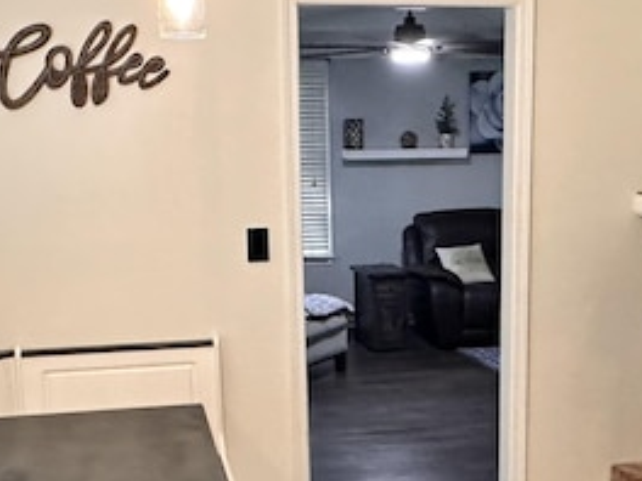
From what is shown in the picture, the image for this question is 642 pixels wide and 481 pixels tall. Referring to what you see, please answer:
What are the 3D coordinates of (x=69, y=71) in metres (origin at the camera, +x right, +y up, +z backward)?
(-0.85, 0.57, -3.56)

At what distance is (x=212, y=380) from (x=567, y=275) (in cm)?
142

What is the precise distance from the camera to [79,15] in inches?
140

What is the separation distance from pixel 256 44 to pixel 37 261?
1075mm

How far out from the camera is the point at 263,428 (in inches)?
149

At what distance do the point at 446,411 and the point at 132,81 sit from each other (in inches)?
114

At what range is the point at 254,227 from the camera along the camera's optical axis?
3.71 m

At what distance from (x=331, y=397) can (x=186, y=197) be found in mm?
2683

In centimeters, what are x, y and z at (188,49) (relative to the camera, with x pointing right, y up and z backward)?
(-45, 65, -362)

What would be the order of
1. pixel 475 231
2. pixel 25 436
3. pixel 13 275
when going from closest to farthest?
1. pixel 25 436
2. pixel 13 275
3. pixel 475 231

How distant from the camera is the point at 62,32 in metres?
3.56

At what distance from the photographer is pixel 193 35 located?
2.27m

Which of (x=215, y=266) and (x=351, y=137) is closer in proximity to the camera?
(x=215, y=266)

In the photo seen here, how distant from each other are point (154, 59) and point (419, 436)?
99.4 inches

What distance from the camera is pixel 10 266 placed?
3.59 meters

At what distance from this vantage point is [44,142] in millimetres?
3575

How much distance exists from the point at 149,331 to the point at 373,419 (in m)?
2.17

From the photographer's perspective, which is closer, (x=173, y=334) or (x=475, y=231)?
(x=173, y=334)

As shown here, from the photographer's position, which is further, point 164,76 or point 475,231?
point 475,231

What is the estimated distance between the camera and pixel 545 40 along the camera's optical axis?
3.81 metres

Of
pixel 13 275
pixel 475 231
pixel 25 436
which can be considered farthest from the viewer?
pixel 475 231

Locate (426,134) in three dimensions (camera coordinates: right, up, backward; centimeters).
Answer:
(84, 83, -813)

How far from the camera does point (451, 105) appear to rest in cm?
813
